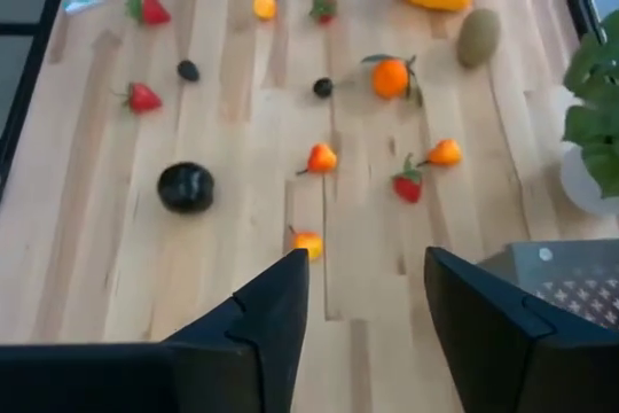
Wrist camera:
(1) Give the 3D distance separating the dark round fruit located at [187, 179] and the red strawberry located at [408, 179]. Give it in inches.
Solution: 9.2 inches.
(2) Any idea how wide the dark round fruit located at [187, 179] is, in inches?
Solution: 2.2 inches.
